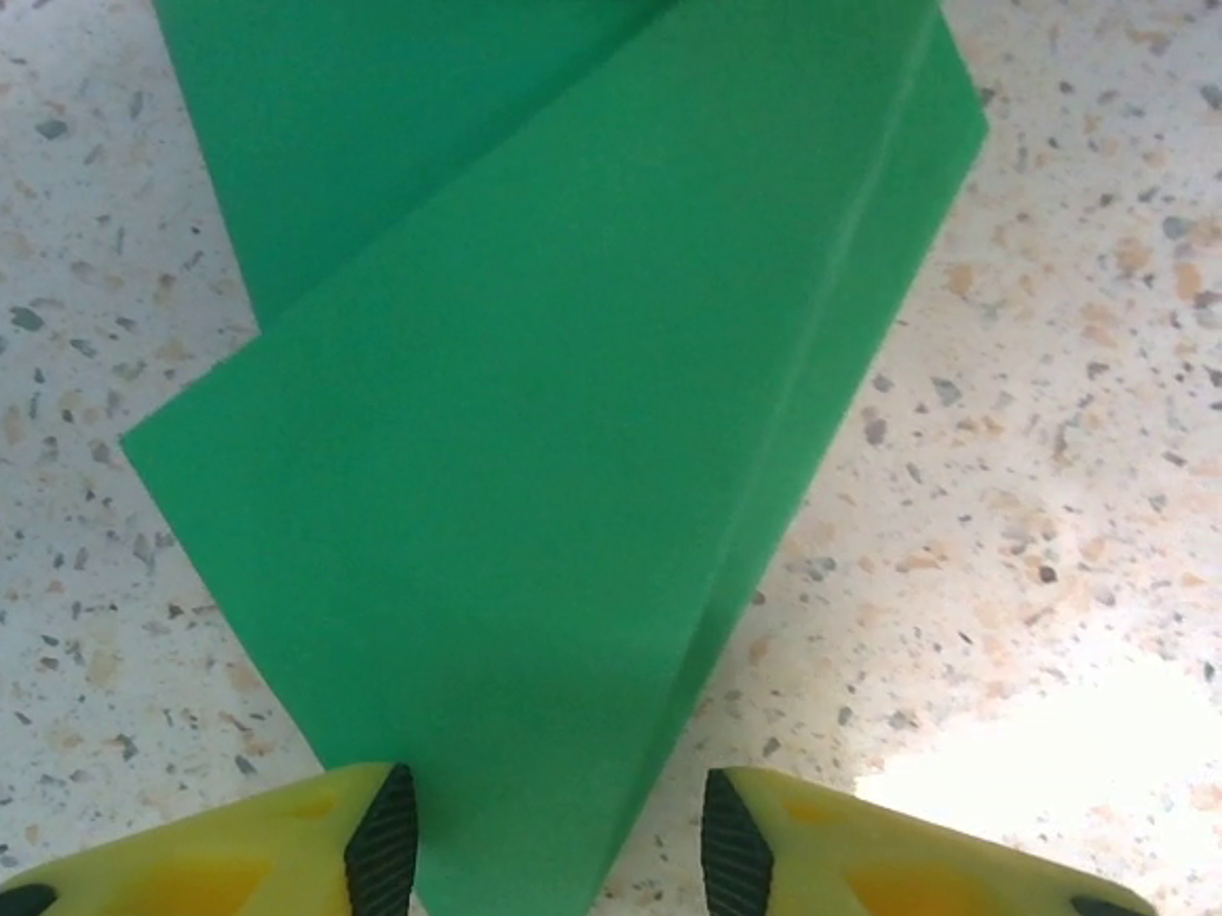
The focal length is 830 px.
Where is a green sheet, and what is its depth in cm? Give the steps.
Location: (484, 499)
Endpoints: (303, 296), (776, 538)
Size in the image = √((776 - 303)² + (538 - 296)²) = 531 px
True size ≈ 6.7 cm
Distance = focal length · true size / size in the image = 830 · 6.7 / 531 = 10.5 cm
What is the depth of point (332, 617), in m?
0.11
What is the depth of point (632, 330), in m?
0.10
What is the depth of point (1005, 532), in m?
0.10
